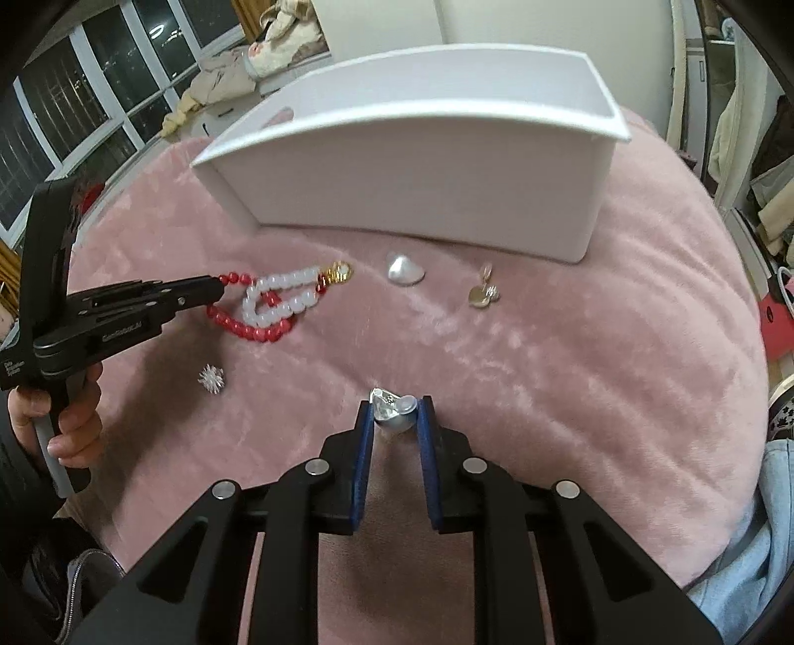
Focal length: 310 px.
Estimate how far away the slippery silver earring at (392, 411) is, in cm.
13.3
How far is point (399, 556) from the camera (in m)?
0.112
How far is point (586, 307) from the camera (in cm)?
14.4
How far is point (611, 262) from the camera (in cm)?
14.9
